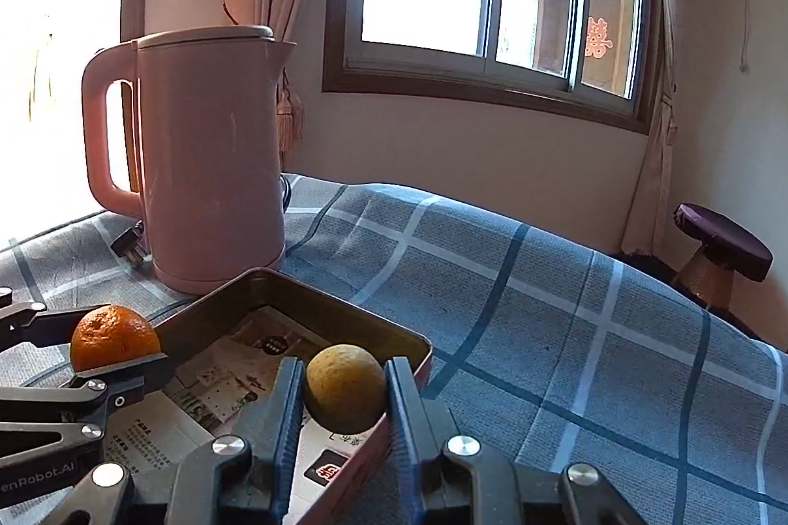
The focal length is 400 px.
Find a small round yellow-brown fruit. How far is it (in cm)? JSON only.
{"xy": [344, 387], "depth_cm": 10.6}
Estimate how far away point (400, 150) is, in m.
1.22
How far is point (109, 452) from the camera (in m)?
0.19
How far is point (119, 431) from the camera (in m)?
0.21
